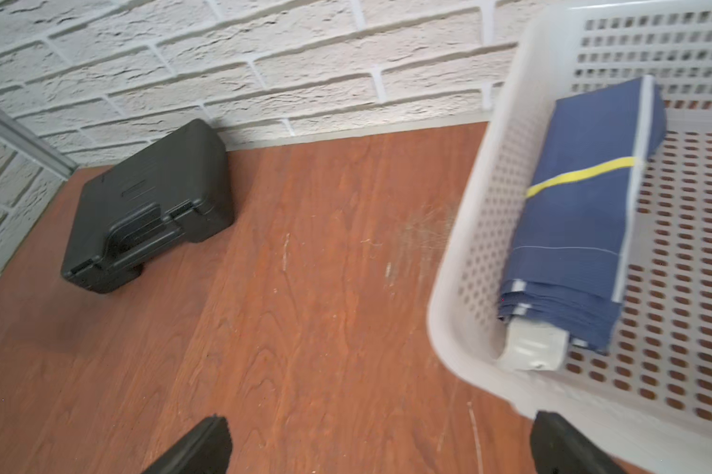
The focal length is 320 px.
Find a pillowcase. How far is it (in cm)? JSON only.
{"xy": [578, 211], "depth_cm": 25.5}
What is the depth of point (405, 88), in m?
0.439
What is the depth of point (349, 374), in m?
0.314
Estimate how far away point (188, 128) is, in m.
0.491
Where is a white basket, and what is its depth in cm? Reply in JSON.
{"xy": [480, 230], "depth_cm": 23.9}
